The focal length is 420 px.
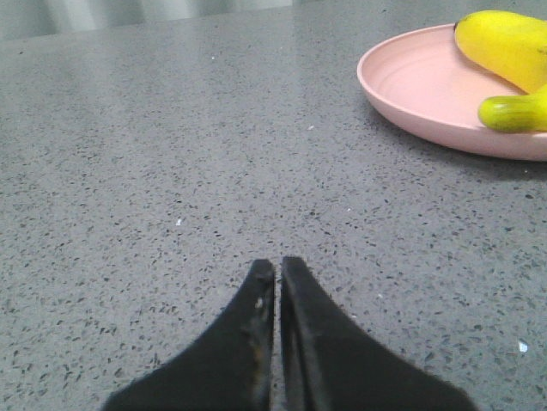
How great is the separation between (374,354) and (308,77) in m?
0.330

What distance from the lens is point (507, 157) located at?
21.9cm

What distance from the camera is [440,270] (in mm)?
177

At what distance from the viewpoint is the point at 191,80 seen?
39.0 centimetres

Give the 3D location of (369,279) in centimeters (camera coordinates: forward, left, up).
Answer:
(17.7, -4.0, -3.0)

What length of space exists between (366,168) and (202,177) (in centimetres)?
9.7

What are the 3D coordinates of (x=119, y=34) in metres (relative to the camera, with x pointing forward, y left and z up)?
(0.557, 0.203, 0.226)

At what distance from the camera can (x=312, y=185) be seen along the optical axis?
0.771ft

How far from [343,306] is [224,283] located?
0.051 metres

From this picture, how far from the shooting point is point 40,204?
0.798ft

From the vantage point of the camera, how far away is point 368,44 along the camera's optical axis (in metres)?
0.430

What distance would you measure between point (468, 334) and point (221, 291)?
9.4 centimetres

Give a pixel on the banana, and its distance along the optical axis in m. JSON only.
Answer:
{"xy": [506, 46], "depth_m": 0.285}

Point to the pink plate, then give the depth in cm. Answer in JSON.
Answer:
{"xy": [421, 85], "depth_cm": 32.2}

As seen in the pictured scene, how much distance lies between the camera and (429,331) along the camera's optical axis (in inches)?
6.09

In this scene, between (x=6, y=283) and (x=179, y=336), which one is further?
(x=6, y=283)

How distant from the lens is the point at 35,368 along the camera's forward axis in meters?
0.157

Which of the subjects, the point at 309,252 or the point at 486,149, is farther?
the point at 486,149

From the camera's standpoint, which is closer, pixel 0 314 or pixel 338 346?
pixel 338 346
